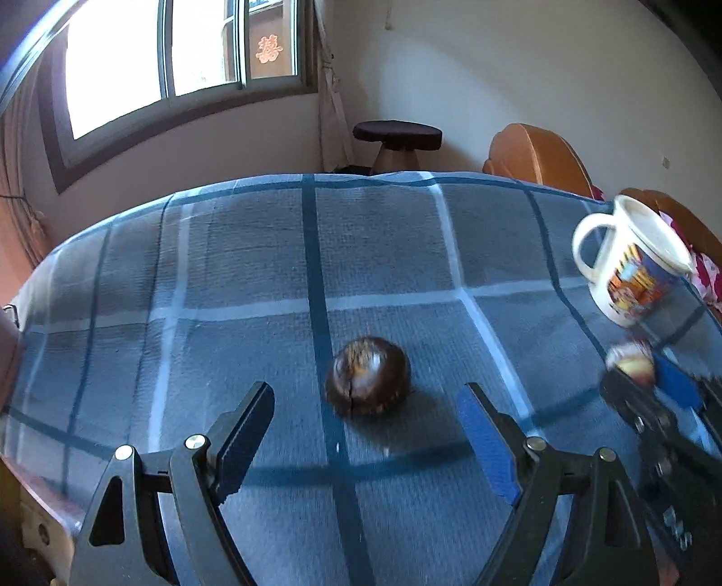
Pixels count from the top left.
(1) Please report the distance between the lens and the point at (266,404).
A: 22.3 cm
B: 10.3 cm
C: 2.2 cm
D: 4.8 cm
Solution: B
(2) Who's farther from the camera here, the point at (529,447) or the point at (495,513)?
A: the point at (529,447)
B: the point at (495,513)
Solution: B
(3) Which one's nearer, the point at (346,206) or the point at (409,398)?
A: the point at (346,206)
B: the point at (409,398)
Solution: B
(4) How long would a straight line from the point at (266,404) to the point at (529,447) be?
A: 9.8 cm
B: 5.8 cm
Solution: A
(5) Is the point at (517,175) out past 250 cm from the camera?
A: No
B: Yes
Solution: A
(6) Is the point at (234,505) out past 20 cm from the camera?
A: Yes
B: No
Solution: B
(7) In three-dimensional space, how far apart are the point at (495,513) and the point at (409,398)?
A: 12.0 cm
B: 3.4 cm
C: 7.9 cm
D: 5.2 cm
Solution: C
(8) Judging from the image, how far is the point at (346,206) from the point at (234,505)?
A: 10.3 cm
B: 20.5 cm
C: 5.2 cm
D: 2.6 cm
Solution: B
